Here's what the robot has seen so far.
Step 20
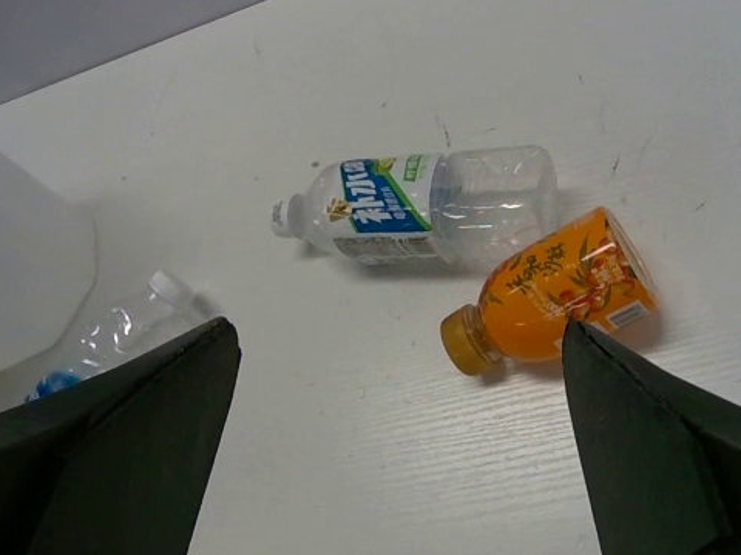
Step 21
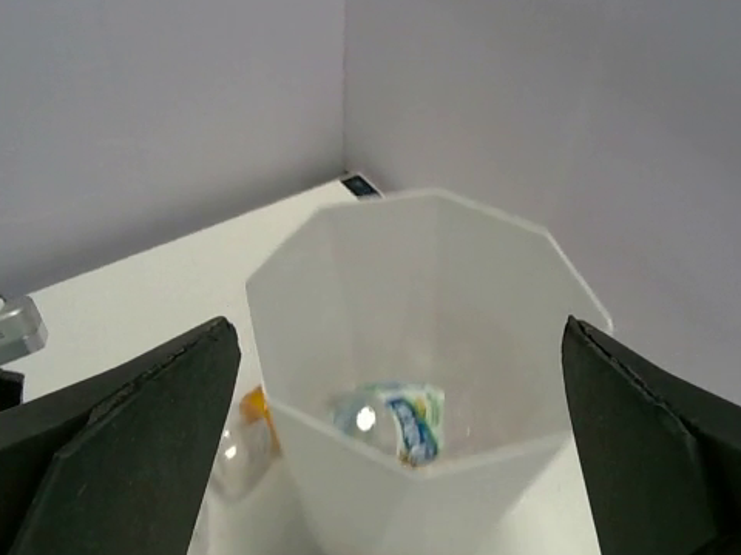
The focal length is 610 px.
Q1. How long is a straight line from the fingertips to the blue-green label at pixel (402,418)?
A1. 0.294 m.

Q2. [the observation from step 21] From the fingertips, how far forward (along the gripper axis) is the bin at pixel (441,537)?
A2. Around 0.027 m forward.

